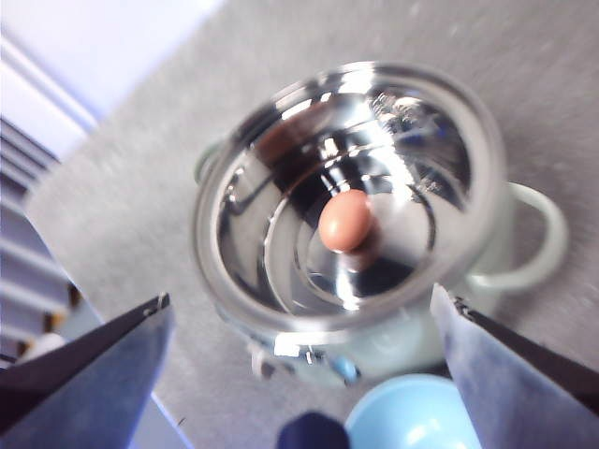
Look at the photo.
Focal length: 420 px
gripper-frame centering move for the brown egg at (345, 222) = Right: 3.2 cm, then down: 5.1 cm.
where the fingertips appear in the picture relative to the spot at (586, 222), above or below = Below.
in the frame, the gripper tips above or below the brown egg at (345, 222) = Below.
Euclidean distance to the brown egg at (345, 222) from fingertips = 21.4 cm.
